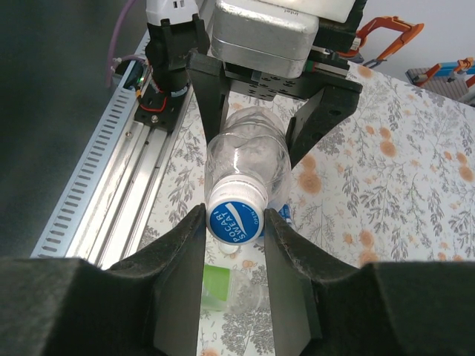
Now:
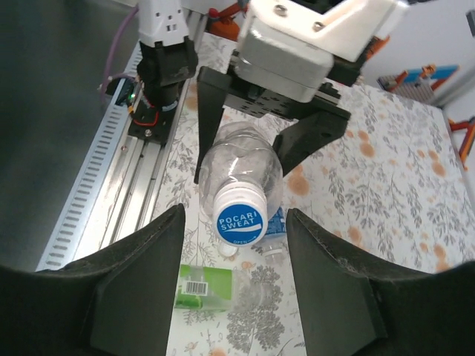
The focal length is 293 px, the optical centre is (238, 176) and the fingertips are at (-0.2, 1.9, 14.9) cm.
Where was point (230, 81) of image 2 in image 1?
[222, 64]
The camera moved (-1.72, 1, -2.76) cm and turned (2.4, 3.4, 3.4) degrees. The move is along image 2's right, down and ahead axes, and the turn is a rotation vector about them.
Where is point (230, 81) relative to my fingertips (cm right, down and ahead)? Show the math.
Same point in image 1: (222, 64)
Lens distortion: small
Corrected for the turn = (222, 64) rotated by (-2.4, -3.4, -3.4) degrees = (199, 79)
Disparity in x = 199 - 230 = -31 px
Pixels from centre = 199 - 238 = -39 px
Depth = (focal length × move right - pixels from centre × move ahead) / disparity = (293 × (-1.72) - (-39) × (-2.76)) / (-31) = (-503.96 - 107.64) / (-31) = -611.6 / (-31) = 19.7 cm
Right of the camera = (x - centre x) × depth / focal length = (230 - 238) × 19.7 / 293 = -0.5 cm
Down from the camera = (y - centre y) × depth / focal length = (81 - 176) × 19.7 / 293 = -6.4 cm
From the fingertips = (right, down, depth) - fingertips = (-0.5, -6.4, 19.7) - (-0.2, 1.9, 14.9) = (-0.3, -8.3, 4.8) cm
Would closing now pinch that exact spot? no
